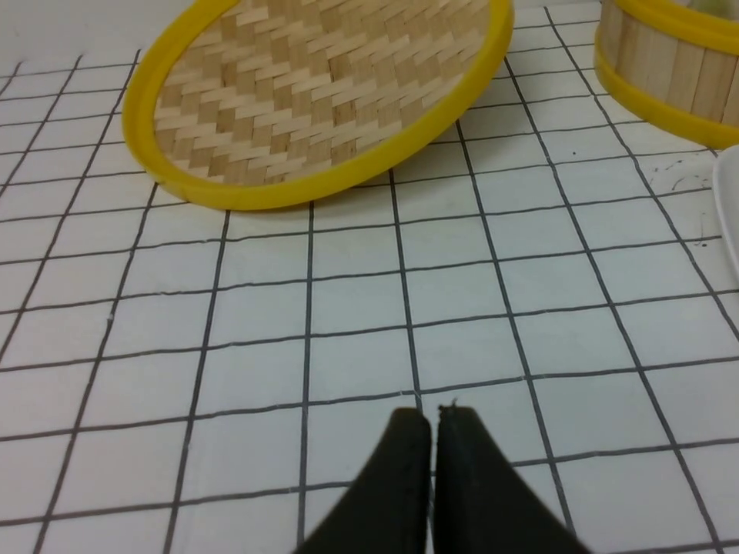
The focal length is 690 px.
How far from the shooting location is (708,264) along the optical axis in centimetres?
33.4

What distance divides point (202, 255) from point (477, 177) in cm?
16.0

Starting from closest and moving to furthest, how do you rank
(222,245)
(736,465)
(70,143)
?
(736,465) → (222,245) → (70,143)

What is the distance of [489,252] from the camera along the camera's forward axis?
1.149 ft

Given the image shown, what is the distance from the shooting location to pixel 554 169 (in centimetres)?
40.3

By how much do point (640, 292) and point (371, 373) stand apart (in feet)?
0.442

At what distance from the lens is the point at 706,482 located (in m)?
0.246

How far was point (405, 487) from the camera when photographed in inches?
3.43

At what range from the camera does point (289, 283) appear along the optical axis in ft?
1.123

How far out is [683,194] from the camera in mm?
377

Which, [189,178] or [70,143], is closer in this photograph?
[189,178]

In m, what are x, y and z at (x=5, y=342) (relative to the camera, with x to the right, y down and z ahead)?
(-0.162, 0.030, 0.324)

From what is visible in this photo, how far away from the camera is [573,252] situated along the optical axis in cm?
34.6

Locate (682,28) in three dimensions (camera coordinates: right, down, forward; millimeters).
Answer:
(176, -140, 384)

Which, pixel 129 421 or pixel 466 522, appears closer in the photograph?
pixel 466 522

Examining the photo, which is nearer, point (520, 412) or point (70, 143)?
point (520, 412)

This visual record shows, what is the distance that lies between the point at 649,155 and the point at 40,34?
44.5 cm

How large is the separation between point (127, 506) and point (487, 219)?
0.220 meters

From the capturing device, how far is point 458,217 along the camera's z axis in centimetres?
37.4

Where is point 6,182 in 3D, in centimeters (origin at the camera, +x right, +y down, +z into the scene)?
(-21.1, -5.5, 42.4)

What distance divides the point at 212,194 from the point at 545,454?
22.2 cm

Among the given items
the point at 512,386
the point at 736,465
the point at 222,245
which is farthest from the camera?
the point at 222,245

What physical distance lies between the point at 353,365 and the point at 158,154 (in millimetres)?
193
